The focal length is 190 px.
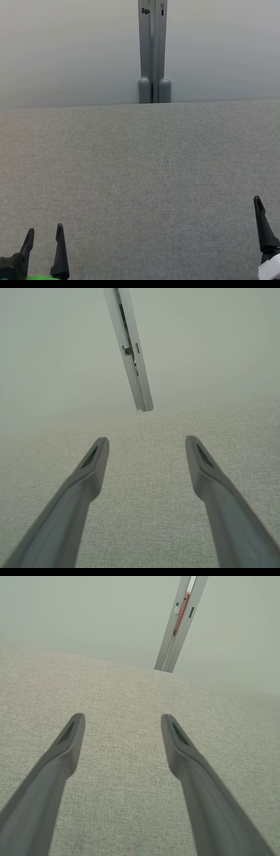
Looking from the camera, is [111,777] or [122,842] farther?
[111,777]

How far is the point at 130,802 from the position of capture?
188 millimetres

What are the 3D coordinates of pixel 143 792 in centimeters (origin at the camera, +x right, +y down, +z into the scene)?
(0.4, 7.8, 19.8)

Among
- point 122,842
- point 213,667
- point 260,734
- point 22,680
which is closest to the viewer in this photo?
point 122,842

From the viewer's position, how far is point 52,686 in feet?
0.972

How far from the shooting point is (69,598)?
0.625m

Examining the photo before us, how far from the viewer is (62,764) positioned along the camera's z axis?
0.074 m

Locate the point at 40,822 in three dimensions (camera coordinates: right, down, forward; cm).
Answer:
(-3.1, 3.4, 5.6)

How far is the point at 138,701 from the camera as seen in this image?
0.318 m

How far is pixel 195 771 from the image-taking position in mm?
74

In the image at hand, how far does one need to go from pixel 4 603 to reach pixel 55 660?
0.480 metres

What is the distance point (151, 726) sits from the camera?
0.903 feet

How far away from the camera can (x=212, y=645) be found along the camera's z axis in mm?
756

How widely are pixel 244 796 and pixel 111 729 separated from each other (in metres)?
0.172

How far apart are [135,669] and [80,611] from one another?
15.60 inches

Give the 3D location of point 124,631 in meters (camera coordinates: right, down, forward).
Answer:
(-0.058, -0.323, 0.709)

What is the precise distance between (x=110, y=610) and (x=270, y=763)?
0.654 metres

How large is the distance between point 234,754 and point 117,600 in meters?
0.624

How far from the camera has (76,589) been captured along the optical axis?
0.610m

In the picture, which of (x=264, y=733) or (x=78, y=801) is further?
(x=264, y=733)

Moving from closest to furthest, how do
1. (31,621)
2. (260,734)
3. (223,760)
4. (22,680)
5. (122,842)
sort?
(122,842)
(223,760)
(22,680)
(260,734)
(31,621)

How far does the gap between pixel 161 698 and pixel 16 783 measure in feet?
0.837

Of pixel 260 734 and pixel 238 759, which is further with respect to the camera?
pixel 260 734
